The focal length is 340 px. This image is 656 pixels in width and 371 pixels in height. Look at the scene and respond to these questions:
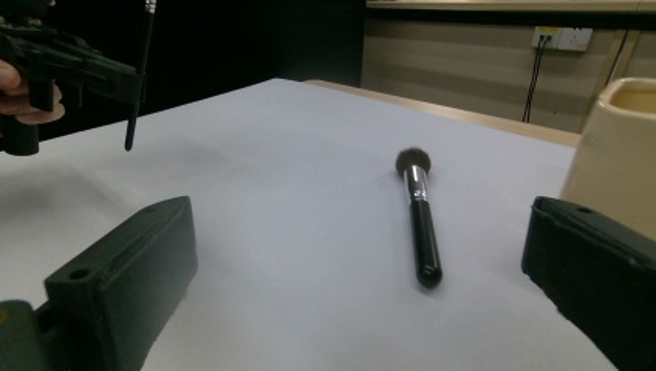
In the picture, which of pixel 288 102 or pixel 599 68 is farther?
pixel 599 68

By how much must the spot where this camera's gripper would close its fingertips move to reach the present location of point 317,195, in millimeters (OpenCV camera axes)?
(-17, 4, 199)

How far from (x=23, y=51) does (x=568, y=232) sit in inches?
12.64

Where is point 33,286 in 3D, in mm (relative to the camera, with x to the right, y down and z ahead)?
(-203, 71, 231)

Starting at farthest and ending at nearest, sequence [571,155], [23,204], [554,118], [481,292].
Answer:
[554,118] > [571,155] > [23,204] > [481,292]

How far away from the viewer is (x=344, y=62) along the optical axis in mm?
1380

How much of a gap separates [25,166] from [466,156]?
510 mm

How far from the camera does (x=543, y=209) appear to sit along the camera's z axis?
77 millimetres

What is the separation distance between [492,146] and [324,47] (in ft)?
3.395

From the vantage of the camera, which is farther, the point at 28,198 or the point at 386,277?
the point at 28,198

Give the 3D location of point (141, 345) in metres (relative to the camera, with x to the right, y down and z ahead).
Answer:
(-0.036, 0.032, 0.065)

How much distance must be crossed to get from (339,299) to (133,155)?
0.331 m

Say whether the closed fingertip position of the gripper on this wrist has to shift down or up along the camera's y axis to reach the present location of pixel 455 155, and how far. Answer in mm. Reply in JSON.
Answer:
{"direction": "up", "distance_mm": 39}

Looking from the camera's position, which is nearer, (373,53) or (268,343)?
(268,343)

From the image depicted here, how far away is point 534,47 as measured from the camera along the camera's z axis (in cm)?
127.2

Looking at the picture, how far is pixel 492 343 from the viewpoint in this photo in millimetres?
179

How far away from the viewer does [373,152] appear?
0.384 meters

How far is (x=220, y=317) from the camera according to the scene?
203 mm

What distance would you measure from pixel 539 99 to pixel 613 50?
26.5 centimetres

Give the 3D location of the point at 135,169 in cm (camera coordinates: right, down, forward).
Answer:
(-21.5, -1.7, 37.5)

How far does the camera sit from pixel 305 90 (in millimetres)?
611

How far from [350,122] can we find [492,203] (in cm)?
23.0

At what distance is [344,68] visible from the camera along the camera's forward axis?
1.391m

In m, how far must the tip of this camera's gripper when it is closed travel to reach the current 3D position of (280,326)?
0.118

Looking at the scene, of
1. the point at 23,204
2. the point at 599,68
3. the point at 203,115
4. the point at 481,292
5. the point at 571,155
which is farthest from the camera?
the point at 599,68

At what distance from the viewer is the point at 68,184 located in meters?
0.351

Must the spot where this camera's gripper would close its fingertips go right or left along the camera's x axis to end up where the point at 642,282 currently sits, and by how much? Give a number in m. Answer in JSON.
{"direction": "right", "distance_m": 0.044}
